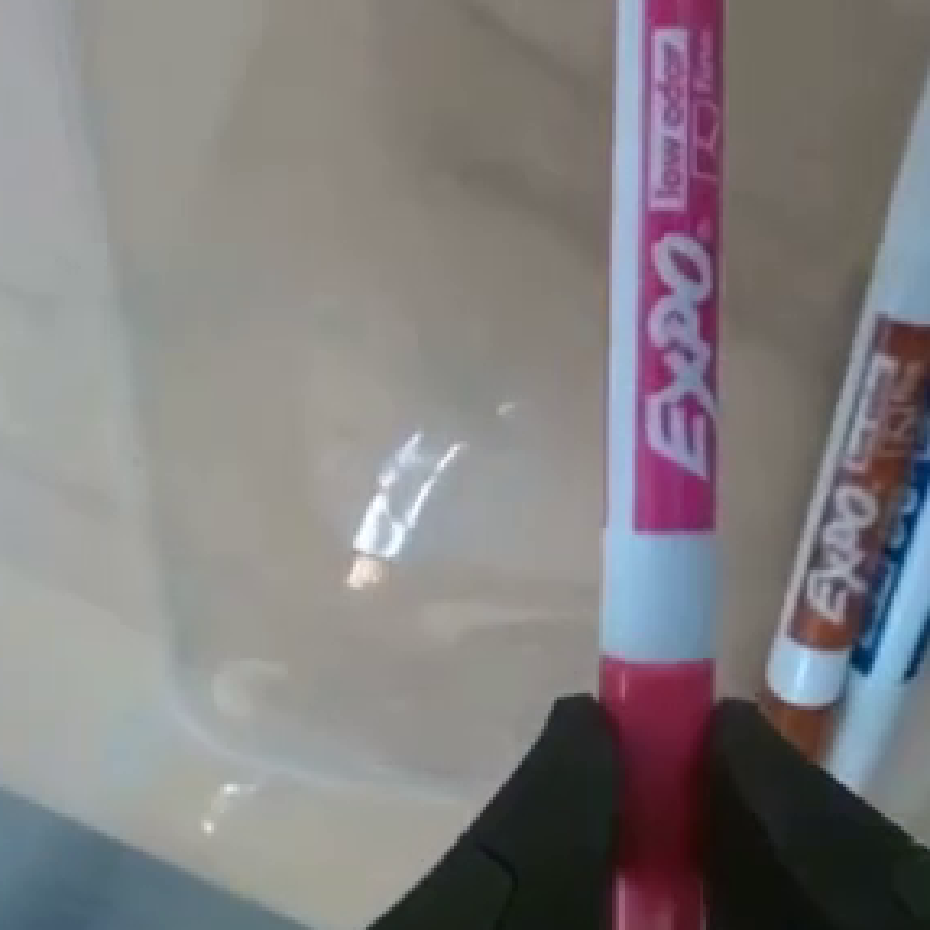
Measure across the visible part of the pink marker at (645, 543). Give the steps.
Actual span ≈ 1.0 cm
Opposite edges: (603, 543), (713, 544)
Span in pixels = √((713 - 603)² + (544 - 543)²) = 110 px
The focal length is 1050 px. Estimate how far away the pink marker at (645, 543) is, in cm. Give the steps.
Depth = focal length × actual span / span in pixels = 1050 × 1.0 / 110 = 9.5 cm
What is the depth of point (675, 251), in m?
0.096
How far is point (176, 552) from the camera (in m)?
0.175
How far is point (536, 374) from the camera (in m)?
0.143
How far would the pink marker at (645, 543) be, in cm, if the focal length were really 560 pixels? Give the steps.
Depth = focal length × actual span / span in pixels = 560 × 1.0 / 110 = 5.1 cm
